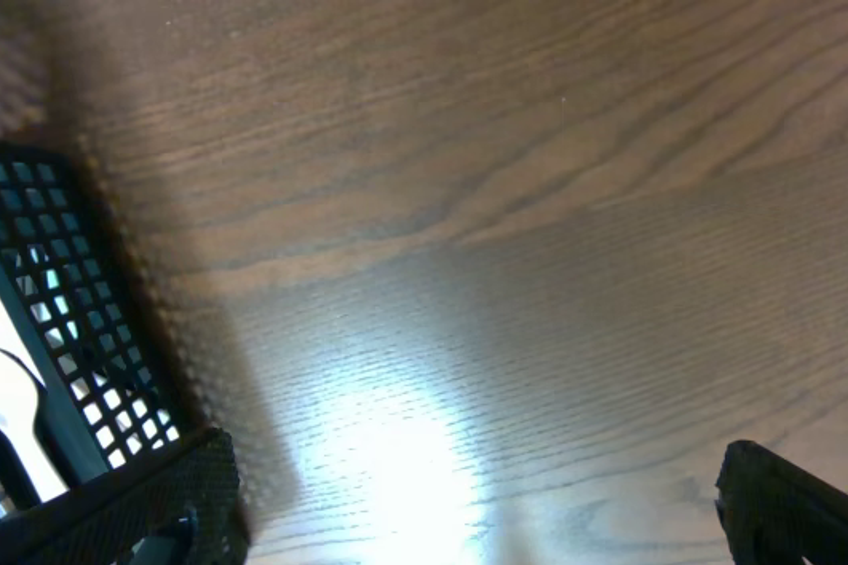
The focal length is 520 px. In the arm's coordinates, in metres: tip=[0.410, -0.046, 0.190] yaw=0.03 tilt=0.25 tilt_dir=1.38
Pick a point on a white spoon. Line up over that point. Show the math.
White spoon: pixel (0, 383)
Where the gripper would land: (454, 282)
Error right in the picture: about -0.253 m
Error up in the picture: about -0.056 m
Picture right, in the arm's axes = (cos(yaw), sin(yaw)) = (cos(0.03), sin(0.03)) = (1.000, 0.030)
Picture up, in the arm's axes = (-sin(yaw), cos(yaw)) = (-0.030, 1.000)
Move = error right * picture right + error up * picture up = -0.253 * (1.000, 0.030) + (-0.056) * (-0.030, 1.000) = (-0.251, -0.064) m
Target = tip + move = (0.410, -0.046) + (-0.251, -0.064) = (0.159, -0.110) m
Distance to move = sqrt((-0.251)^2 + (-0.064)^2) = 0.259 m
Lined up before the move (within 0.02 m)? 0.259 >= 0.02, so no
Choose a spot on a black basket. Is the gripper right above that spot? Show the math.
Black basket: pixel (110, 414)
Where the gripper would land: (454, 282)
Error right in the picture: about -0.164 m
Error up in the picture: about -0.054 m
Picture right, in the arm's axes = (cos(yaw), sin(yaw)) = (cos(0.03), sin(0.03)) = (1.000, 0.030)
Picture up, in the arm's axes = (-sin(yaw), cos(yaw)) = (-0.030, 1.000)
Move = error right * picture right + error up * picture up = -0.164 * (1.000, 0.030) + (-0.054) * (-0.030, 1.000) = (-0.162, -0.059) m
Target = tip + move = (0.410, -0.046) + (-0.162, -0.059) = (0.248, -0.105) m
Distance to move = sqrt((-0.162)^2 + (-0.059)^2) = 0.172 m
Lined up (within 0.02 m)? 0.172 >= 0.02, so no
